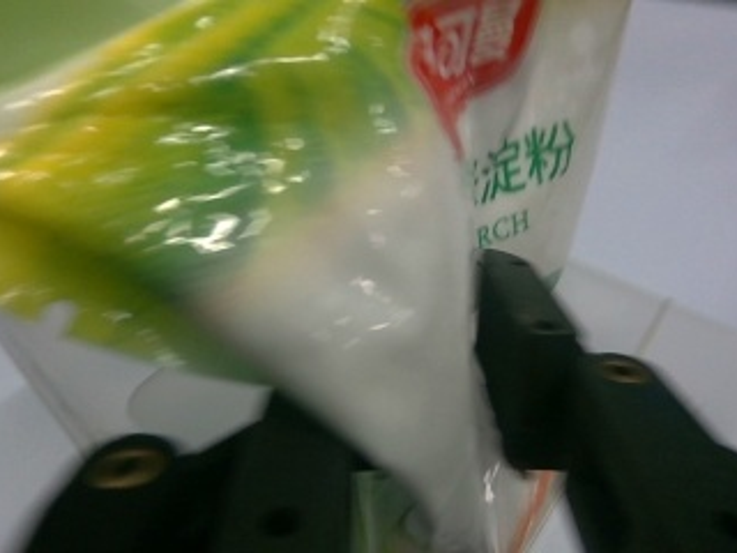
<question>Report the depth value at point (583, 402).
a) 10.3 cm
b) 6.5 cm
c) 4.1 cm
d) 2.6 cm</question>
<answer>b</answer>
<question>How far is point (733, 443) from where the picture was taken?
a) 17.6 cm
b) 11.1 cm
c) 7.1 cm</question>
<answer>a</answer>
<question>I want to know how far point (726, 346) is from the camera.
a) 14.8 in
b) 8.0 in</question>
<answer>b</answer>
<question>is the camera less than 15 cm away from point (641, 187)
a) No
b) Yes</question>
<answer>a</answer>
